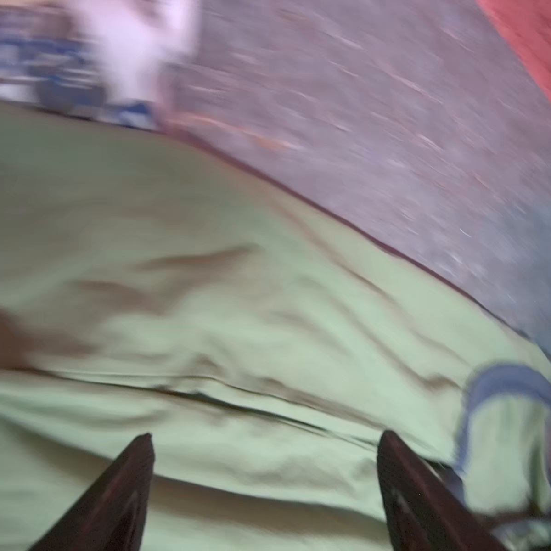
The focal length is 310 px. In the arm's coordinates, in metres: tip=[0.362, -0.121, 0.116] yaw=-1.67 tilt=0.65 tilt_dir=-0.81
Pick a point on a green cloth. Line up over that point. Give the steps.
Green cloth: at (221, 324)
Spot straight below the gripper: (184, 366)
Gap right in the image ≈ 0.023 m
Gap up in the image ≈ 0.022 m
Image right, in the arm's axes = (cos(yaw), sin(yaw)) = (cos(-1.67), sin(-1.67)) = (-0.099, -0.995)
Image up, in the arm's axes = (-sin(yaw), cos(yaw)) = (0.995, -0.099)
Move = gap right * image right + gap up * image up = 0.023 * (-0.099, -0.995) + 0.022 * (0.995, -0.099) = (0.020, -0.025) m
Target = tip + move = (0.362, -0.121) + (0.020, -0.025) = (0.382, -0.146) m
Distance to move = sqrt(0.020^2 + (-0.025)^2) = 0.032 m
Already lined up (within 0.02 m)? 0.032 >= 0.02, so no
